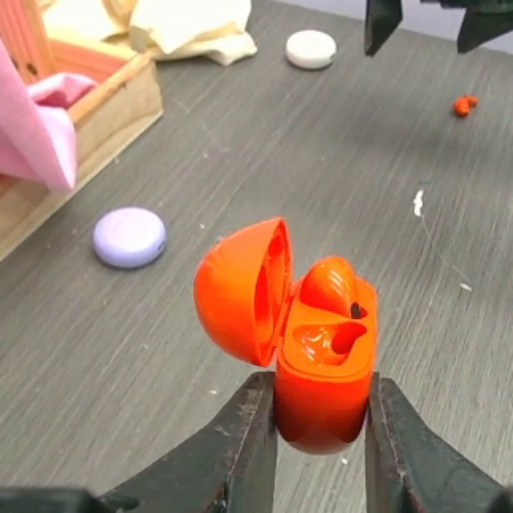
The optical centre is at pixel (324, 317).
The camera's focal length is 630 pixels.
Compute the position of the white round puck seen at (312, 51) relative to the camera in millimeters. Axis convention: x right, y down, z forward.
(-12, -257, 602)
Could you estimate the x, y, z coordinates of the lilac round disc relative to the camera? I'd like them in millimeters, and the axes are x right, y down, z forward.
(-131, -52, 416)
